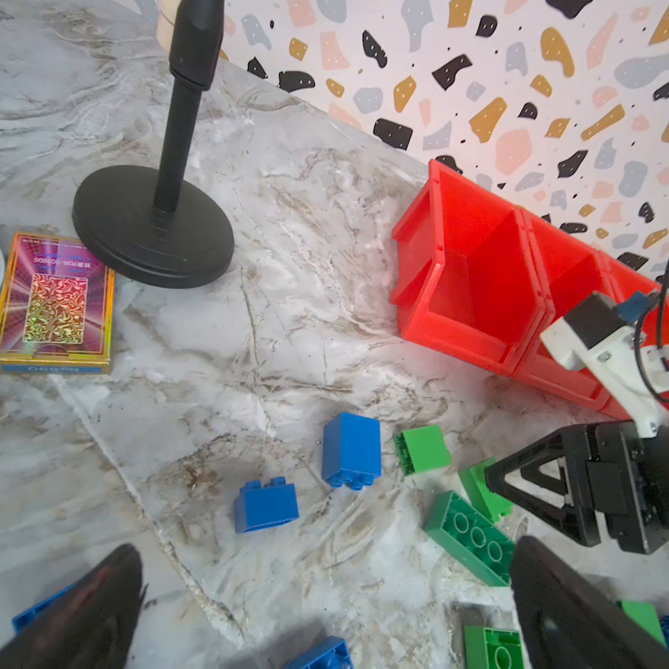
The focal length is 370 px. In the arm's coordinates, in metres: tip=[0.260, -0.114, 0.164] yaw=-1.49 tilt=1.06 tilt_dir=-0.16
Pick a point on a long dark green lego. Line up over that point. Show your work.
Long dark green lego: pixel (456, 526)
Going straight down, the gripper lands at: (213, 586)
Gap right in the image ≈ 0.171 m
Gap up in the image ≈ 0.037 m
Image right, in the arm's axes = (cos(yaw), sin(yaw)) = (cos(-1.49), sin(-1.49)) = (0.081, -0.997)
Image up, in the arm's axes = (-sin(yaw), cos(yaw)) = (0.997, 0.081)
Move = gap right × image right + gap up × image up = 0.171 × (0.081, -0.997) + 0.037 × (0.997, 0.081) = (0.051, -0.167) m
Target = tip + move = (0.260, -0.114) + (0.051, -0.167) = (0.311, -0.281) m
Distance to move = √(0.051² + (-0.167)²) = 0.175 m
Lined up to begin with (within 0.02 m)? 0.175 ≥ 0.02, so no
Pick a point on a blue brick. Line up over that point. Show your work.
Blue brick: pixel (352, 433)
Going straight down, the gripper lands at: (213, 586)
Gap right in the image ≈ 0.076 m
Gap up in the image ≈ 0.086 m
Image right, in the arm's axes = (cos(yaw), sin(yaw)) = (cos(-1.49), sin(-1.49)) = (0.081, -0.997)
Image up, in the arm's axes = (-sin(yaw), cos(yaw)) = (0.997, 0.081)
Move = gap right × image right + gap up × image up = 0.076 × (0.081, -0.997) + 0.086 × (0.997, 0.081) = (0.092, -0.069) m
Target = tip + move = (0.260, -0.114) + (0.092, -0.069) = (0.352, -0.183) m
Distance to move = √(0.092² + (-0.069)²) = 0.115 m
Lined up to begin with (within 0.02 m)? 0.115 ≥ 0.02, so no
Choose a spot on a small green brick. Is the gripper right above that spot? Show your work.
Small green brick: pixel (422, 451)
Going straight down, the gripper lands at: (213, 586)
Gap right in the image ≈ 0.148 m
Gap up in the image ≈ 0.087 m
Image right, in the arm's axes = (cos(yaw), sin(yaw)) = (cos(-1.49), sin(-1.49)) = (0.081, -0.997)
Image up, in the arm's axes = (-sin(yaw), cos(yaw)) = (0.997, 0.081)
Move = gap right × image right + gap up × image up = 0.148 × (0.081, -0.997) + 0.087 × (0.997, 0.081) = (0.099, -0.141) m
Target = tip + move = (0.260, -0.114) + (0.099, -0.141) = (0.359, -0.255) m
Distance to move = √(0.099² + (-0.141)²) = 0.172 m
Lined up (within 0.02 m)? 0.172 ≥ 0.02, so no
